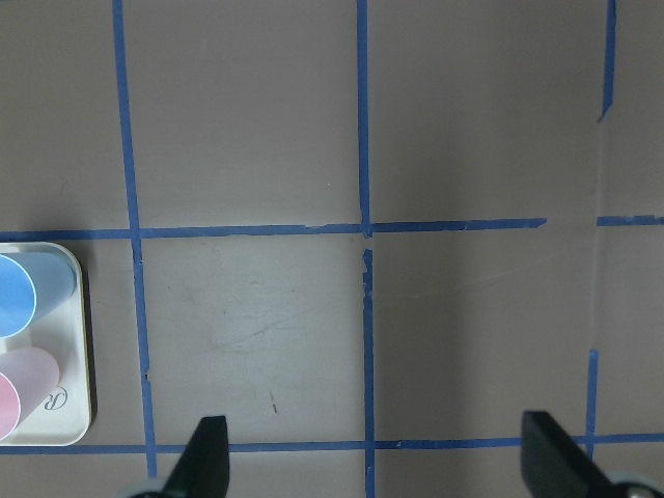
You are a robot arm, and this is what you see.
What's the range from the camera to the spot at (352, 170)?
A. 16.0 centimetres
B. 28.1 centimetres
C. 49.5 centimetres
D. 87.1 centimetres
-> C
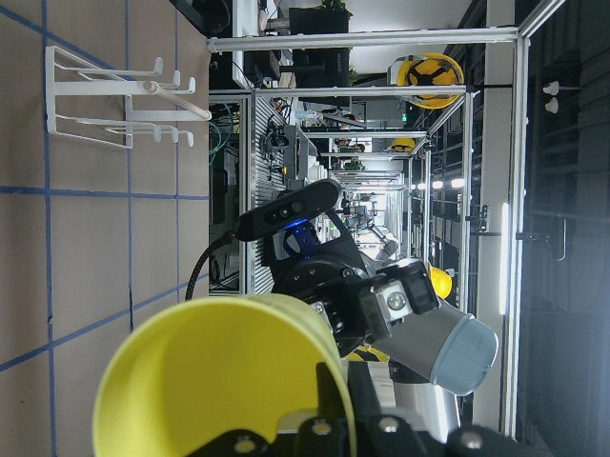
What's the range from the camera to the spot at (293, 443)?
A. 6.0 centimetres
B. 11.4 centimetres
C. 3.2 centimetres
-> B
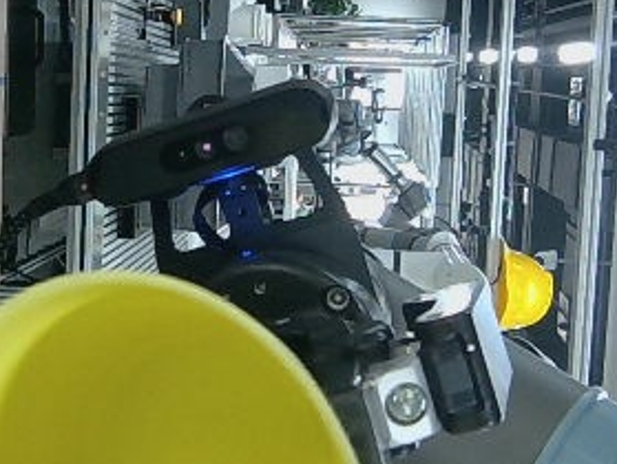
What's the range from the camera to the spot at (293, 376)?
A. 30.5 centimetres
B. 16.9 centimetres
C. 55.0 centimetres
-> B
